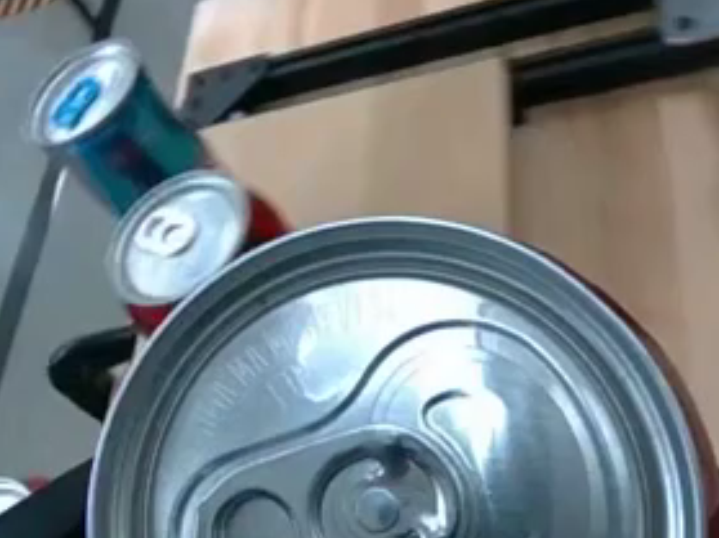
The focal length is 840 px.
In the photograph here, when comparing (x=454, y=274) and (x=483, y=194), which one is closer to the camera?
(x=454, y=274)

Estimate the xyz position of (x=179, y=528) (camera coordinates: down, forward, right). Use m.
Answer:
(0.025, 0.078, -0.017)

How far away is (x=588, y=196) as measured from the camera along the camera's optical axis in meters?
0.438

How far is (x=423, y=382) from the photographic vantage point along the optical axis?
78 mm

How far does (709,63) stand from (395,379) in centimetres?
42.9

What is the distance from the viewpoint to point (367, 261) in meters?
0.084

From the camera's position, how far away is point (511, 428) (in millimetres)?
76

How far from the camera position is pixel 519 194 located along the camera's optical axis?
1.492 feet

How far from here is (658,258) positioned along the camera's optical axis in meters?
0.405

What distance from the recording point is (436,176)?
41.5cm

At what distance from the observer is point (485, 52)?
0.514 metres

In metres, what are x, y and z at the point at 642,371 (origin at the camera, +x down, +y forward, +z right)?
(0.009, 0.077, 0.026)

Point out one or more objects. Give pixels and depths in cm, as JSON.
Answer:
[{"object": "red can", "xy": [393, 513], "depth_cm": 7.4}]

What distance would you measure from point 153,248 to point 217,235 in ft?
0.086

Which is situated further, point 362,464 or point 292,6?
point 292,6

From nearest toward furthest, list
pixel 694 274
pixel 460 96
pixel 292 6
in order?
pixel 694 274, pixel 460 96, pixel 292 6

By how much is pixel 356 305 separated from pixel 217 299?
0.047 feet

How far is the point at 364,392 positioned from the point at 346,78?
0.483m
